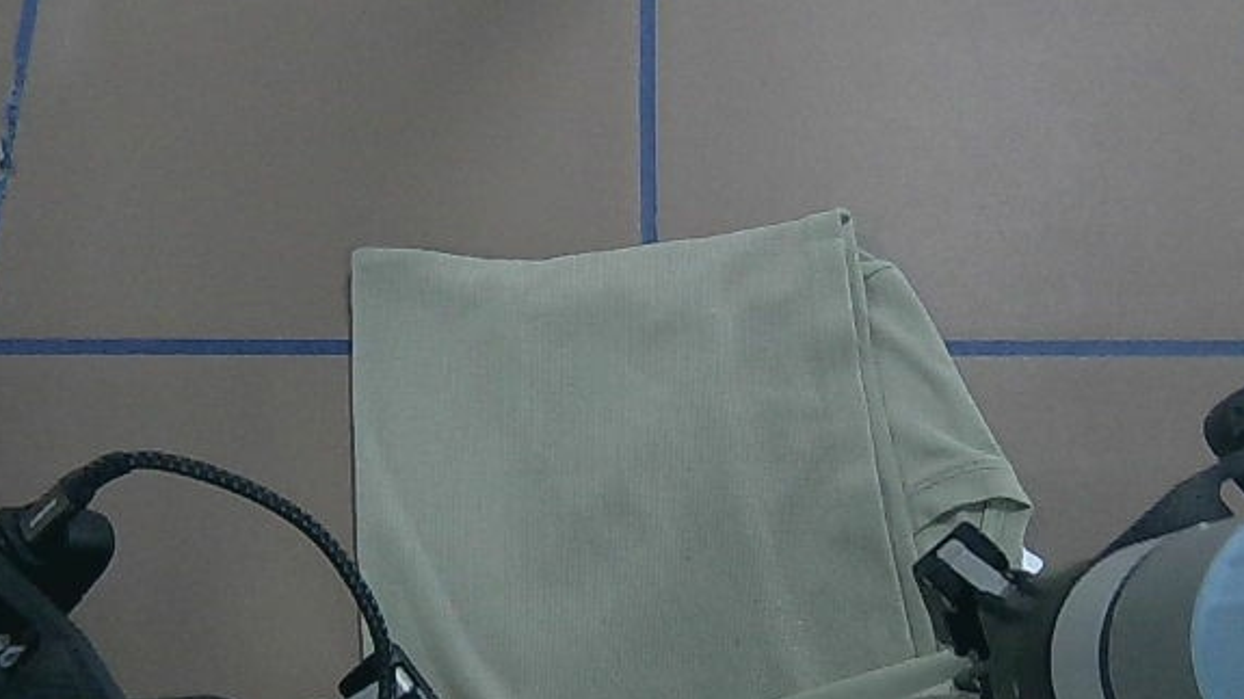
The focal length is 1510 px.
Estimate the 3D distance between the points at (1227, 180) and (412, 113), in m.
0.51
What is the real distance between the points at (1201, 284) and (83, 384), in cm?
67.1
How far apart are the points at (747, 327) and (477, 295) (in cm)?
15.9
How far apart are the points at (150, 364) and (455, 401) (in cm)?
18.5
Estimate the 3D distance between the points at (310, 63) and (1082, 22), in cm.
50.1
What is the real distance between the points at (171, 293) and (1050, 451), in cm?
53.0
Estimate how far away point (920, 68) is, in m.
0.97
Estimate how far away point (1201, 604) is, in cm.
34.9
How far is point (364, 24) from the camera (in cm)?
97.9
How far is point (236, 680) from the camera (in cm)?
82.4
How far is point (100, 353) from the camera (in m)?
0.89
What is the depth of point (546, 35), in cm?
97.9
